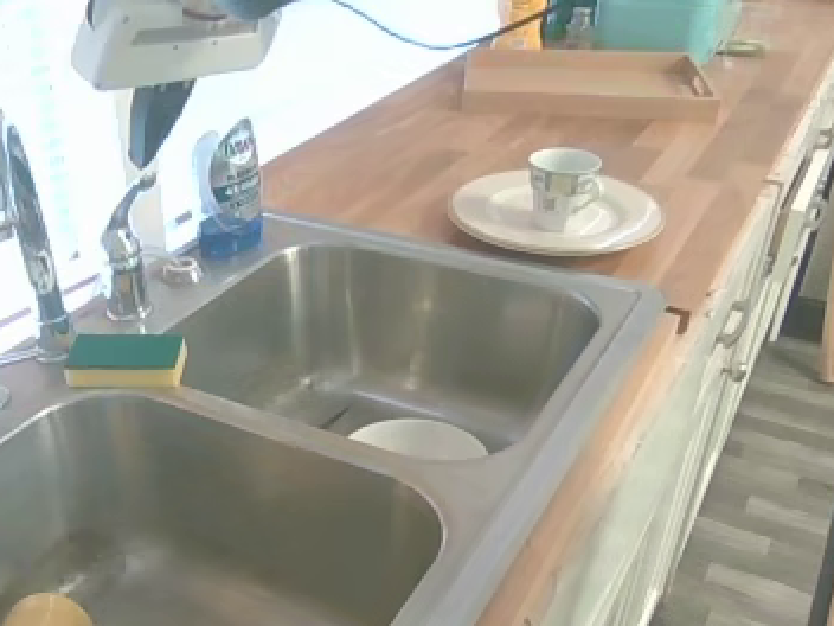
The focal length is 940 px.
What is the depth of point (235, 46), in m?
0.818
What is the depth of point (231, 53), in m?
0.820
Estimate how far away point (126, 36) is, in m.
0.720
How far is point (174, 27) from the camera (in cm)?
75.2
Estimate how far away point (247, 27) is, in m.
0.815
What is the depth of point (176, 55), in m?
0.774
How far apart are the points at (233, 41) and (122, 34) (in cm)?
12.9
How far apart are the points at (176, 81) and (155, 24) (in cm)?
7.9
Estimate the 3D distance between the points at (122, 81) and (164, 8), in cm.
6.6
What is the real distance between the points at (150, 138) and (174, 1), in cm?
13.8
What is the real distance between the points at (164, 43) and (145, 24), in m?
0.032
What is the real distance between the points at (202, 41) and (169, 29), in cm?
4.1
